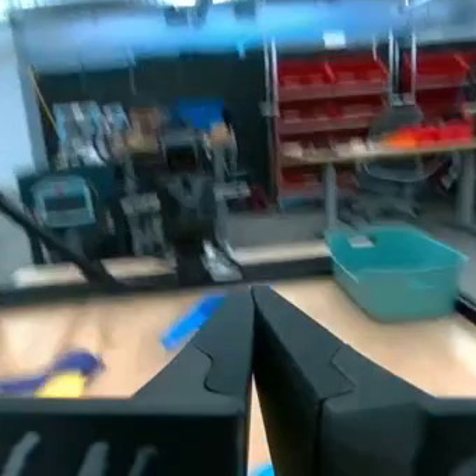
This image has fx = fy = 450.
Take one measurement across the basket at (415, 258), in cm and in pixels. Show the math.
Actual span ≈ 16.4 cm
Edge pixels: (335, 274), (459, 274)
Span in pixels = 459 − 335 = 124 px
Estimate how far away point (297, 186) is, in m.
3.682
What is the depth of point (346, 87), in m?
3.672
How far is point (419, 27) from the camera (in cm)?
361.1
